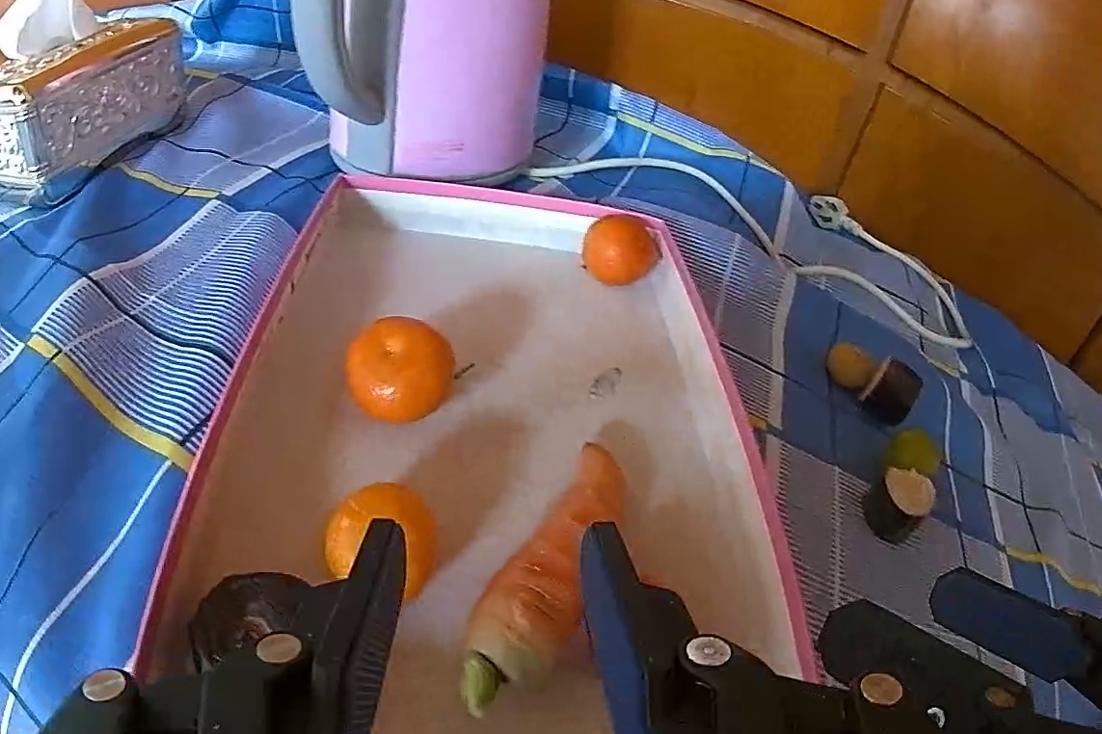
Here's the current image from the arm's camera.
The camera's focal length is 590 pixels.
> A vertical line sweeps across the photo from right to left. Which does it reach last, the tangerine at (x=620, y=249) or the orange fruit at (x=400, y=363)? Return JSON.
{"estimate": "the orange fruit"}
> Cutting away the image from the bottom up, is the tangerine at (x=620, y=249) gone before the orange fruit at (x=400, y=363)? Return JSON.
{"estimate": "no"}
